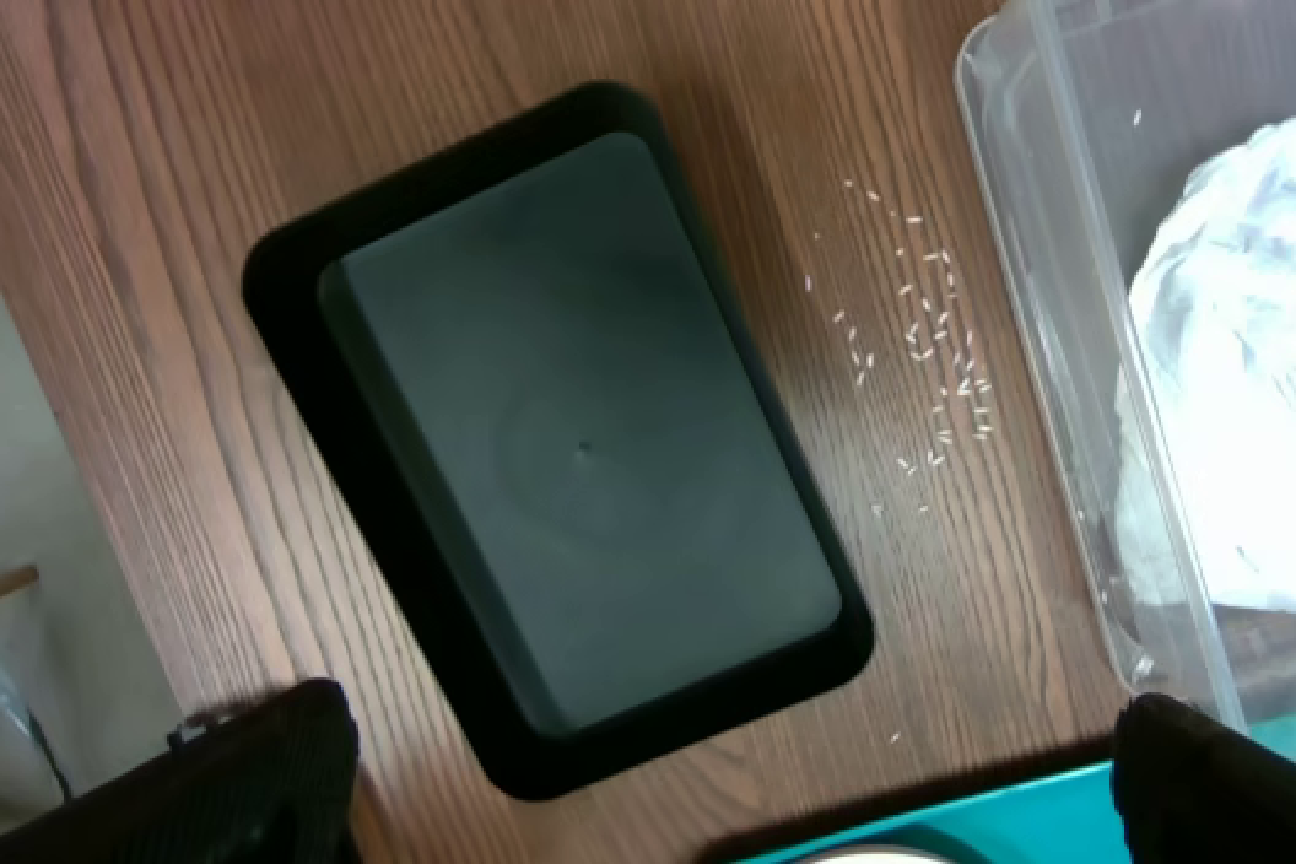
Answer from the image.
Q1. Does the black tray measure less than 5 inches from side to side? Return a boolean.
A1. false

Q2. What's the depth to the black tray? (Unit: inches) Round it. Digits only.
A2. 14

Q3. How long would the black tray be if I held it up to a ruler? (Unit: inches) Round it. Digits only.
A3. 11

